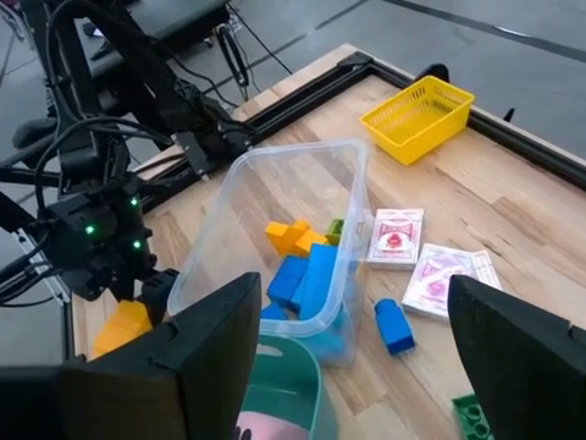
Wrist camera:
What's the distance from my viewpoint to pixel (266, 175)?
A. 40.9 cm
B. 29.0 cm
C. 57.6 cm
C
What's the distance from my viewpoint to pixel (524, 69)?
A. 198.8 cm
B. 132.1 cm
A
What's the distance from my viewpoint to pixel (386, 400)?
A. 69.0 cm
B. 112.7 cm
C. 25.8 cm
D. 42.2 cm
D
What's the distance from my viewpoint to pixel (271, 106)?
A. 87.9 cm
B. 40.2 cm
A
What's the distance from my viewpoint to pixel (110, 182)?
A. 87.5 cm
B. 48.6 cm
B
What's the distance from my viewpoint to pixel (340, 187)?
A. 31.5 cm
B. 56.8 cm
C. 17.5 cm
B
